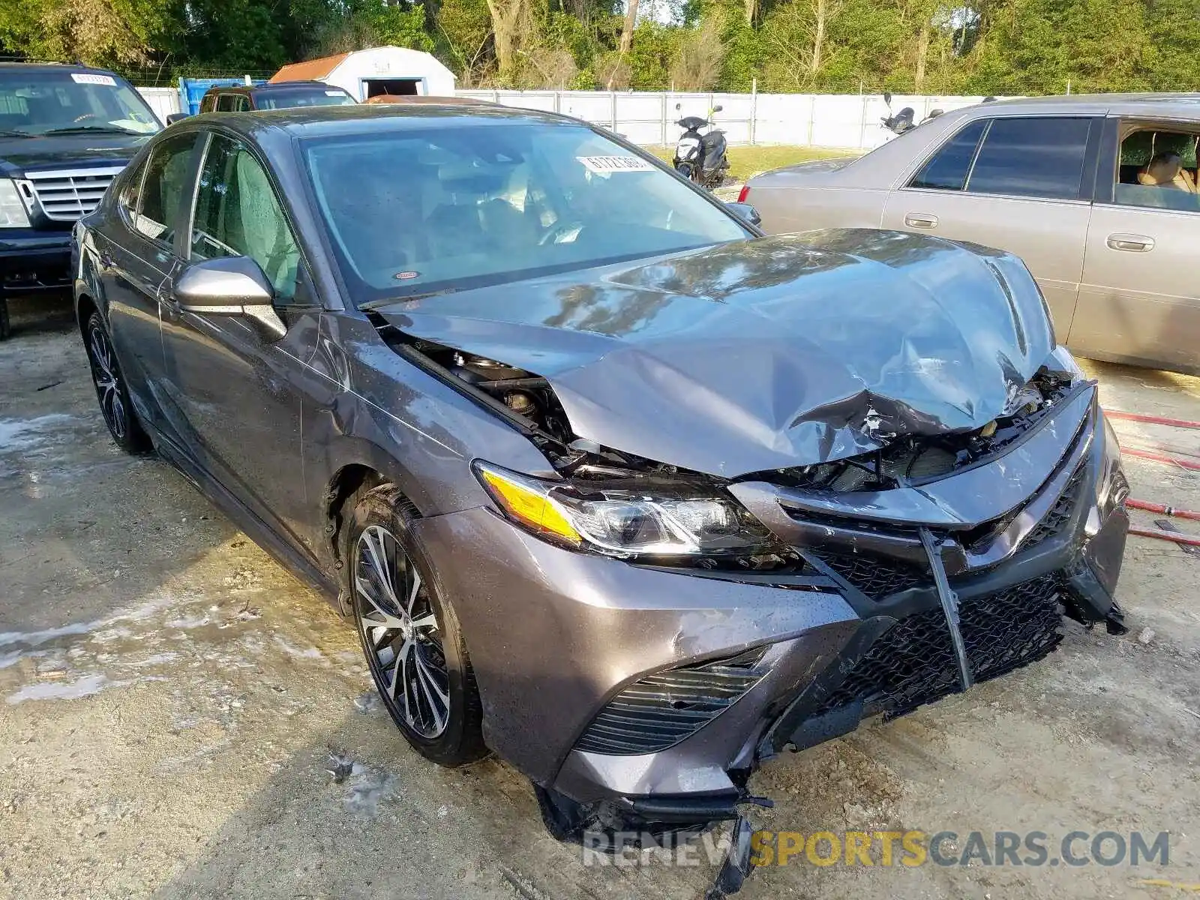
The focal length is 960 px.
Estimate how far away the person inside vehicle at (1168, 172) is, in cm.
529.3
